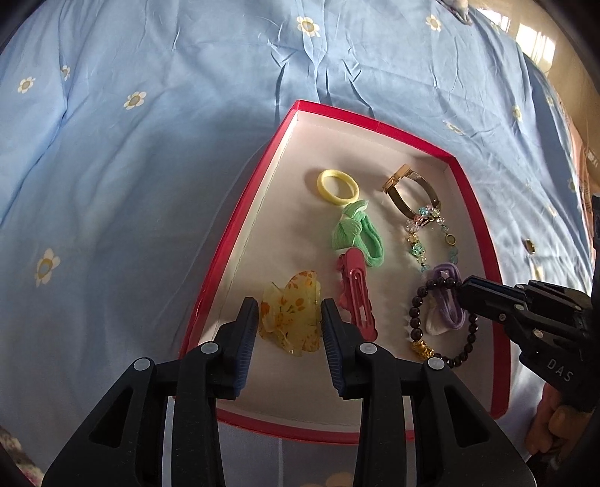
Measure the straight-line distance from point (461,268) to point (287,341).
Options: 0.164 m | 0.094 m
0.164 m
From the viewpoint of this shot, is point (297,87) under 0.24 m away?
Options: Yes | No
No
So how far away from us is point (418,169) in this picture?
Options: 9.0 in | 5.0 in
9.0 in
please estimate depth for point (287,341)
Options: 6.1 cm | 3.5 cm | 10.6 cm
10.6 cm
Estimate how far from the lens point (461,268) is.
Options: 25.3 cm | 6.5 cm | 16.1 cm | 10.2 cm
16.1 cm
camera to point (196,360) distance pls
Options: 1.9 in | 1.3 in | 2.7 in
2.7 in
